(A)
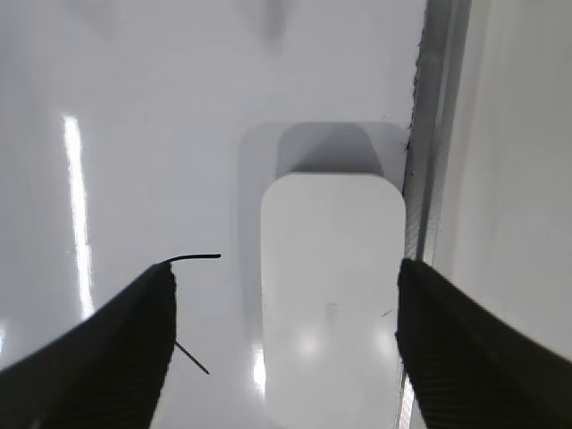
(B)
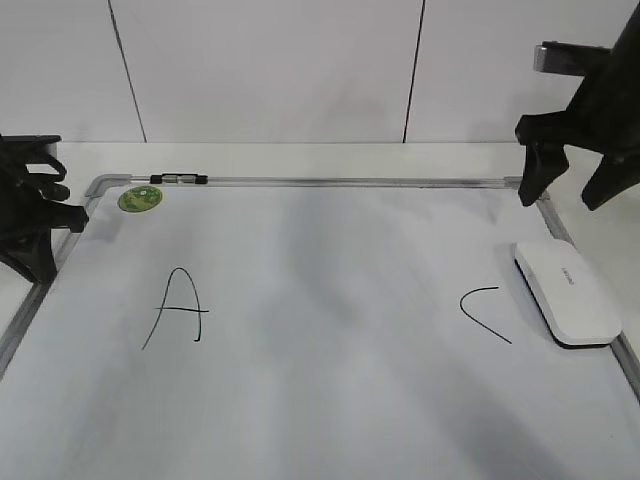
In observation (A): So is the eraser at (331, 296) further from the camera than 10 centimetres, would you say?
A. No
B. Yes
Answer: B. Yes
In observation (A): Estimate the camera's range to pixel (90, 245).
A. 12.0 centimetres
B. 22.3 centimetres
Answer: B. 22.3 centimetres
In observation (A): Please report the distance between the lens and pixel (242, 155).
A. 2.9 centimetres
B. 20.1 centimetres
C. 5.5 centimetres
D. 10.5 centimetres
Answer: B. 20.1 centimetres
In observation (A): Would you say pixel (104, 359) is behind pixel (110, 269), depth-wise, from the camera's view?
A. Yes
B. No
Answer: B. No
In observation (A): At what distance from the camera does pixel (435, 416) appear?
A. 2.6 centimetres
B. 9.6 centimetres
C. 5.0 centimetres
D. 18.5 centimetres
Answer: B. 9.6 centimetres
